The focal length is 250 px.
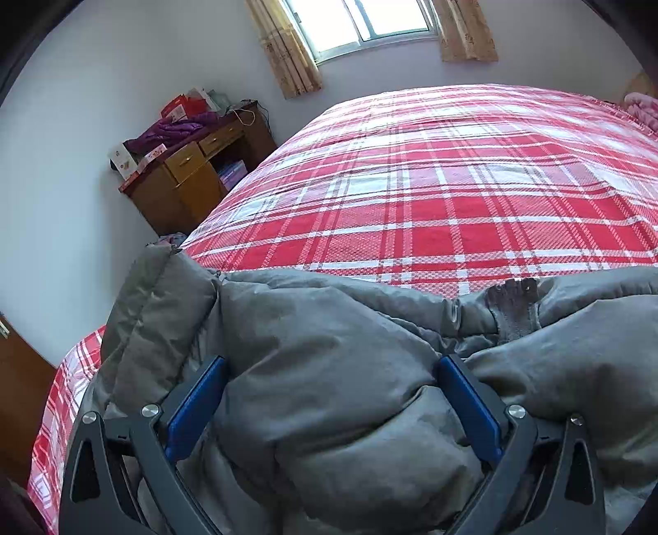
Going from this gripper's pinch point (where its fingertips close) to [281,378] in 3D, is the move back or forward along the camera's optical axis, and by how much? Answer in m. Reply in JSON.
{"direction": "back", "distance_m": 0.034}

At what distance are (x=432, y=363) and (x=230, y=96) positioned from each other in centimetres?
240.4

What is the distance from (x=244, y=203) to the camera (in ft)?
1.135

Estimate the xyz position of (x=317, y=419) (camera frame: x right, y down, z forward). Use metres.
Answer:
(-0.005, 0.049, 0.082)

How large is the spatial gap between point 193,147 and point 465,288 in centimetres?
157.6

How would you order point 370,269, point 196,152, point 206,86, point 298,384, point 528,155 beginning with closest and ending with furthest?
point 298,384 < point 370,269 < point 528,155 < point 196,152 < point 206,86

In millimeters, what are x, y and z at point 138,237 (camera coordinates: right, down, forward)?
(-1319, -314, 1337)

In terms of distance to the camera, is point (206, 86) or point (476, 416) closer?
point (476, 416)

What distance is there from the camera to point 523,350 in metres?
0.086

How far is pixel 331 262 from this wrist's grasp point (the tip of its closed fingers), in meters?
0.078

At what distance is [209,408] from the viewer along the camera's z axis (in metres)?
0.086

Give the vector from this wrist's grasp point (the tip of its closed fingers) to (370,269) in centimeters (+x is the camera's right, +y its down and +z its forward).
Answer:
(2.6, -4.4, 4.2)

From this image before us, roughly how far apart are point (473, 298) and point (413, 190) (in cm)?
14.2

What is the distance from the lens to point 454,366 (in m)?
0.090

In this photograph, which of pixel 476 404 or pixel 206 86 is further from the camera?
pixel 206 86

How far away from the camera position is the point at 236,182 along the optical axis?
5.128 ft

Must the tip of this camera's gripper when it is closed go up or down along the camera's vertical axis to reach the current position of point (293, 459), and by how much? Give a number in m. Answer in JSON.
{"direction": "down", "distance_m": 0.030}

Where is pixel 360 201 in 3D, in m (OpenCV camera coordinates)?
(0.027, -0.080, 0.236)

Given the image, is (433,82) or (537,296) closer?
(537,296)

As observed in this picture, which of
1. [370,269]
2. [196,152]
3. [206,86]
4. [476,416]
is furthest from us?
[206,86]

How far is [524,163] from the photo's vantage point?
0.652ft

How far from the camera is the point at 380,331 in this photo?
0.345 feet

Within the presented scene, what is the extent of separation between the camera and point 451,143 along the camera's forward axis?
0.277m

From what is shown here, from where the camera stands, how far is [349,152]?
34.7cm

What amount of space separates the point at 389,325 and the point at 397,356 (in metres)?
0.015

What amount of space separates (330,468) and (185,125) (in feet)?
5.559

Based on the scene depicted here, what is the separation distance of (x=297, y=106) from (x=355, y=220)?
76.92 inches
